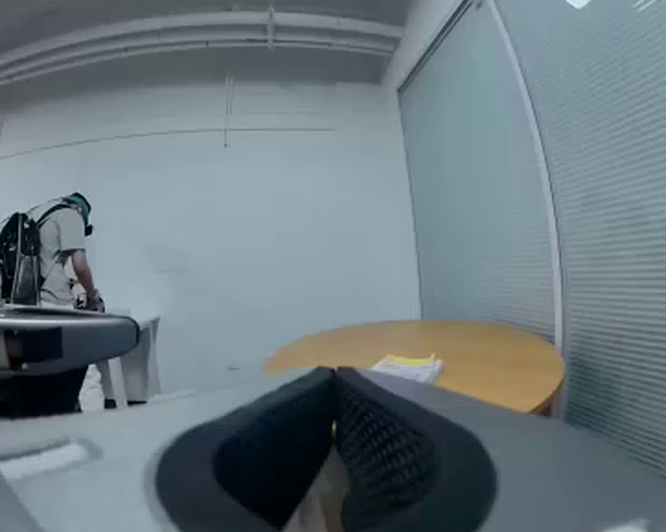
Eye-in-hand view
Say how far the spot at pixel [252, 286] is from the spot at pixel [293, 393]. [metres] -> approx. 1.98 metres
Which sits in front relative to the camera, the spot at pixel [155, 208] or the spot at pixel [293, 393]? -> the spot at pixel [293, 393]
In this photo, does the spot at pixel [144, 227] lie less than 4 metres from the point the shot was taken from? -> yes
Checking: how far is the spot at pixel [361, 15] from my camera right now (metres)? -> approx. 1.91 metres
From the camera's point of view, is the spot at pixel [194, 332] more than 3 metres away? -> no
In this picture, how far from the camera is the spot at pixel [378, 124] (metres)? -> approx. 2.17 metres
